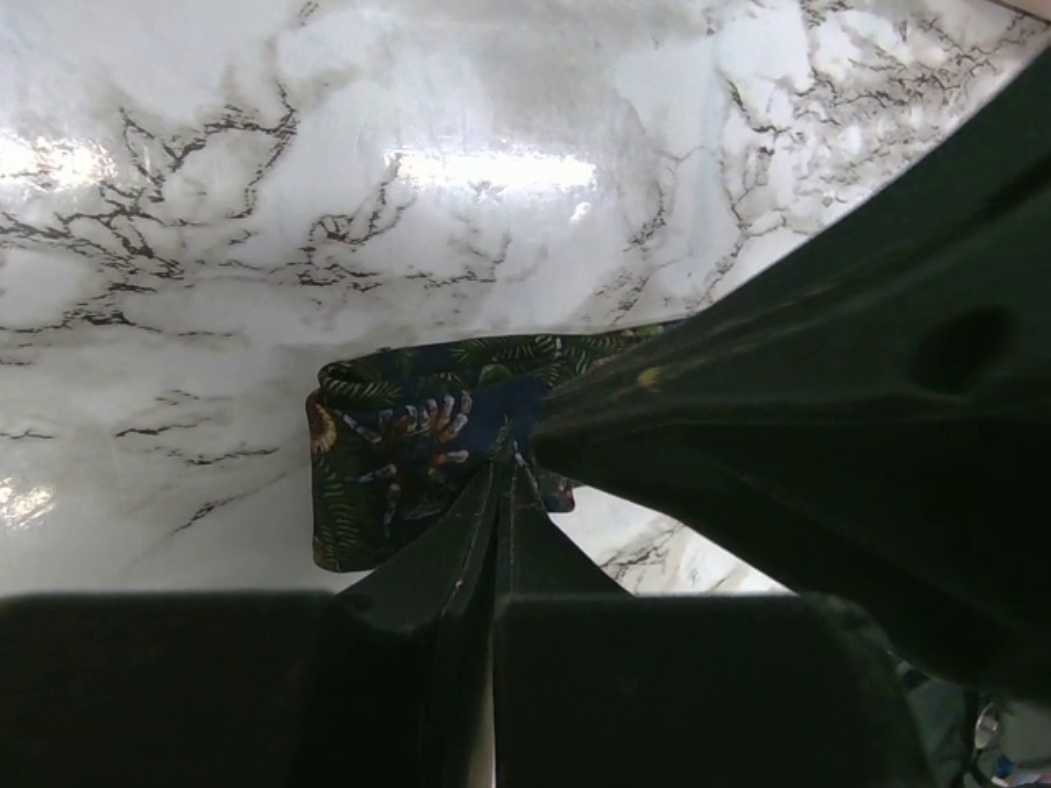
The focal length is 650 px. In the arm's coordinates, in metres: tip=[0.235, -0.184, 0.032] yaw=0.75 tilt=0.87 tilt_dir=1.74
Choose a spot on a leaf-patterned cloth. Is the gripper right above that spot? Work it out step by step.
Leaf-patterned cloth: pixel (406, 419)
Spot straight below the gripper: (463, 463)
Error right in the picture ≈ -0.022 m
Error up in the picture ≈ 0.018 m
Picture right, in the arm's axes = (cos(yaw), sin(yaw)) = (cos(0.75), sin(0.75)) = (0.732, 0.682)
Picture up, in the arm's axes = (-sin(yaw), cos(yaw)) = (-0.682, 0.732)
Move = error right · picture right + error up · picture up = -0.022 · (0.732, 0.682) + 0.018 · (-0.682, 0.732) = (-0.028, -0.002) m
New position = tip + move = (0.235, -0.184) + (-0.028, -0.002) = (0.207, -0.186) m
Length of the move = √((-0.028)² + (-0.002)²) = 0.028 m
Lined up (within 0.02 m)? 0.028 ≥ 0.02, so no
